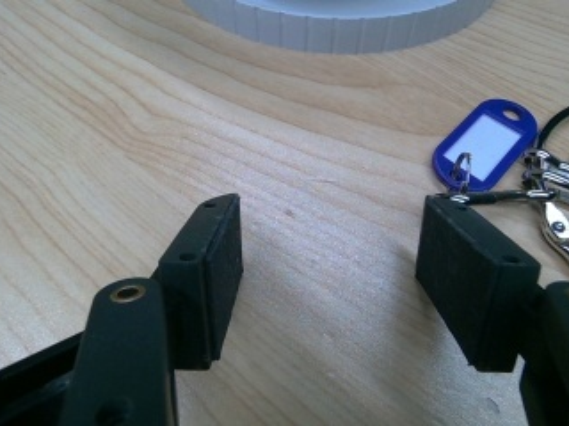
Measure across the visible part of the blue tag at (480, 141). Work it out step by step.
Physical span ≈ 2.1 cm
Endpoints: (462, 123), (507, 168)
Span in the image = √((507 − 462)² + (168 − 123)²) = 64 px
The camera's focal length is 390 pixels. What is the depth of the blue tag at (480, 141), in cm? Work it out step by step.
Distance from the camera = focal length × physical span / span in the image = 390 × 2.1 / 64 = 12.8 cm
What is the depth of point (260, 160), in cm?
12.7
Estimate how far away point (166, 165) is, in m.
0.13
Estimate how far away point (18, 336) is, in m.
0.10
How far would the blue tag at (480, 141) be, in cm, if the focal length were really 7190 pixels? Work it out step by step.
Distance from the camera = focal length × physical span / span in the image = 7190 × 2.1 / 64 = 235.9 cm
